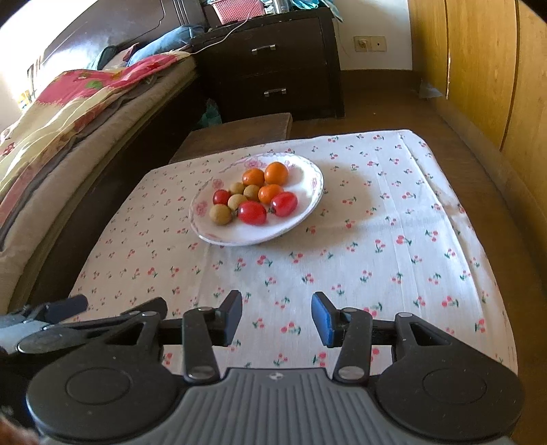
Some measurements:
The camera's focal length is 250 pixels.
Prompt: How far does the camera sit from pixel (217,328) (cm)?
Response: 9.3 cm

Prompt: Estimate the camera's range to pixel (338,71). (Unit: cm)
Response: 79.8 cm

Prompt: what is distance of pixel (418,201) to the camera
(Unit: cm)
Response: 28.5 cm

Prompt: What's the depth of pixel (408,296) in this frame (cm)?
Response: 22.1 cm

